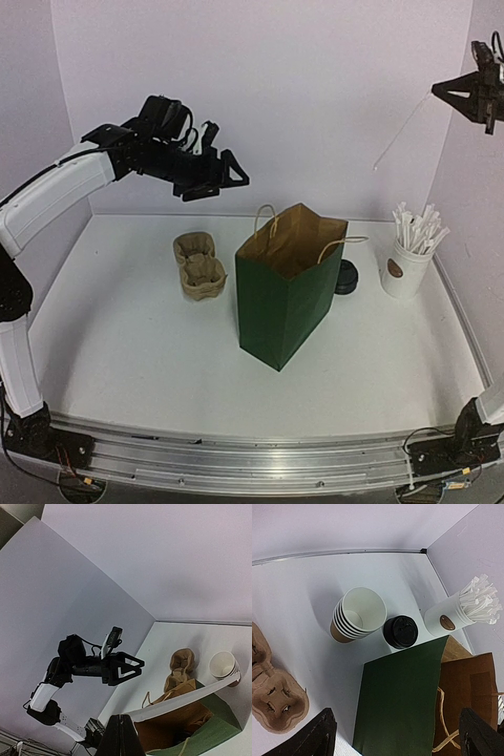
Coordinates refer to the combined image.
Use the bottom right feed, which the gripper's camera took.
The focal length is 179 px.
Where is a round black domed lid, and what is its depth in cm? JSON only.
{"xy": [400, 631], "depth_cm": 46.6}
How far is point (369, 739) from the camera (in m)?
0.270
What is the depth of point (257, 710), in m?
0.212
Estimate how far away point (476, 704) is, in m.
0.263
